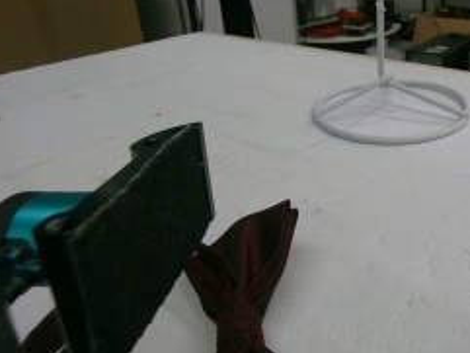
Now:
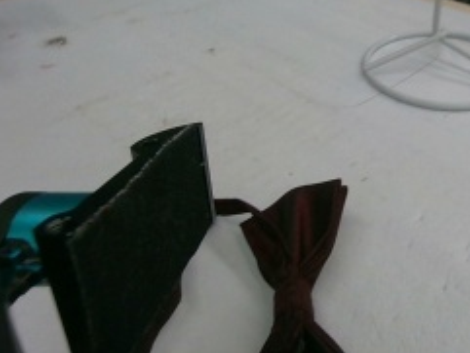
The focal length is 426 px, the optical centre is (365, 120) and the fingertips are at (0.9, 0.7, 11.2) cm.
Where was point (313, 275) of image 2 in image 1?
[262, 300]
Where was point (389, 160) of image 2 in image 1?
[343, 192]
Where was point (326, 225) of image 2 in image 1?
[275, 245]
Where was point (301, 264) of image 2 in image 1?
[248, 288]
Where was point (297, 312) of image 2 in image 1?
[242, 335]
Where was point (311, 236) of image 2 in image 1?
[259, 261]
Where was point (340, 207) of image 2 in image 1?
[290, 229]
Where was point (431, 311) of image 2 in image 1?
[397, 327]
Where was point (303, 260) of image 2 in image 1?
[250, 284]
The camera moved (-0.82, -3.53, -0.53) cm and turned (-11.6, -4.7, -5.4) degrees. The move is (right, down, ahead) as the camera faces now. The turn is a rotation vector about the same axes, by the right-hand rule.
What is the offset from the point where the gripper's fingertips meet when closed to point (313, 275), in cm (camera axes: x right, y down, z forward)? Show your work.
Same point in image 1: (262, 300)
Lens distortion: small
Without the rotation = (262, 300) rotated by (11.6, 4.7, 5.4) degrees = (292, 195)
Parallax in y = 195 − 275 = -80 px
Pixels from centre = 195 − 120 = 75 px
Depth = (focal length × move down − pixels from centre × move ahead) ÷ parallax = (426 × (-3.53) − 75 × (-0.53)) ÷ (-80) = (-1503.78 − (-39.75)) ÷ (-80) = -1464.03 ÷ (-80) = 18.3 cm
Right of the camera = (x − centre x) × depth ÷ focal length = (313 − 365) × 18.3 ÷ 426 = -2.2 cm
Down from the camera = (y − centre y) × depth ÷ focal length = (275 − 120) × 18.3 ÷ 426 = 6.7 cm
From the fingertips = (right, down, depth) − fingertips = (-2.2, 6.7, 18.3) − (0.9, 0.7, 11.2) = (-3.1, 6.0, 7.1) cm
If I closed now, would that point be between the fingertips? no
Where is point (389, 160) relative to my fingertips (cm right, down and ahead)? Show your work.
Same point in image 1: (343, 192)
Lens distortion: small
Without the rotation = (343, 192) rotated by (11.6, 4.7, 5.4) degrees = (376, 104)
Parallax in y = 104 − 160 = -56 px
Pixels from centre = 104 − 120 = -16 px
Depth = (focal length × move down − pixels from centre × move ahead) ÷ parallax = (426 × (-3.53) − (-16) × (-0.53)) ÷ (-56) = (-1503.78 − 8.48) ÷ (-56) = -1512.26 ÷ (-56) = 27.0 cm
Right of the camera = (x − centre x) × depth ÷ focal length = (389 − 365) × 27.0 ÷ 426 = 1.5 cm
Down from the camera = (y − centre y) × depth ÷ focal length = (160 − 120) × 27.0 ÷ 426 = 2.5 cm
From the fingertips = (right, down, depth) − fingertips = (1.5, 2.5, 27.0) − (0.9, 0.7, 11.2) = (0.6, 1.8, 15.8) cm
If I closed now, would that point be between the fingertips? no
